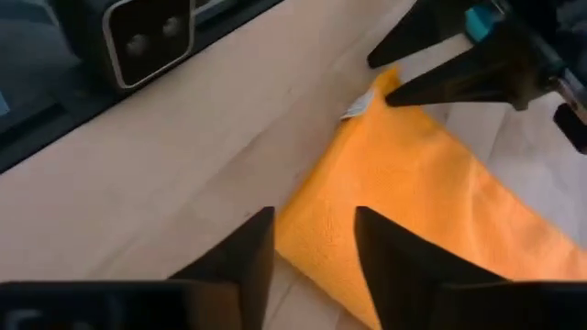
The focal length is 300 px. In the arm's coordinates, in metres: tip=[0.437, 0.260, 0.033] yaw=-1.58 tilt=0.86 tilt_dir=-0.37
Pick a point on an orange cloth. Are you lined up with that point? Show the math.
Orange cloth: at (396, 168)
Going straight down, the gripper lands at: (284, 236)
Error right in the image ≈ 0.075 m
Error up in the image ≈ 0.048 m
Image right, in the arm's axes = (cos(yaw), sin(yaw)) = (cos(-1.58), sin(-1.58)) = (-0.009, -1.000)
Image up, in the arm's axes = (-sin(yaw), cos(yaw)) = (1.000, -0.009)
Move = error right * image right + error up * image up = 0.075 * (-0.009, -1.000) + 0.048 * (1.000, -0.009) = (0.047, -0.075) m
New position = tip + move = (0.437, 0.260) + (0.047, -0.075) = (0.484, 0.185) m
Distance to move = sqrt(0.047^2 + (-0.075)^2) = 0.089 m
Lined up (within 0.02 m)? 0.089 >= 0.02, so no
